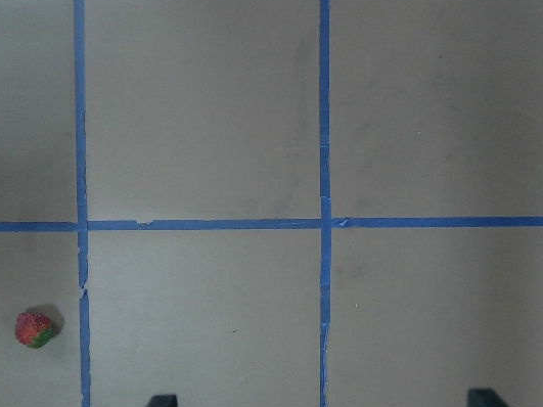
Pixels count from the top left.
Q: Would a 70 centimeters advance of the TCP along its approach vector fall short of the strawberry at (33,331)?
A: no
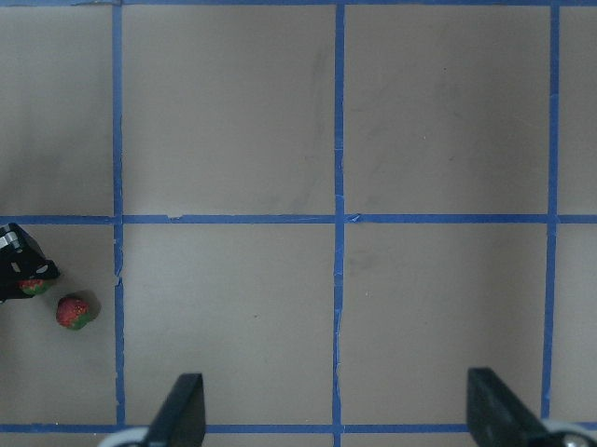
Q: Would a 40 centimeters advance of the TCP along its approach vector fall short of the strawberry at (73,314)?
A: no
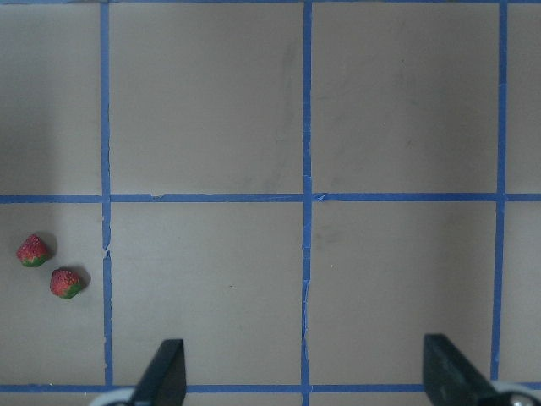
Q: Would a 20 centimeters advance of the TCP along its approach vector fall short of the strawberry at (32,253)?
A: yes
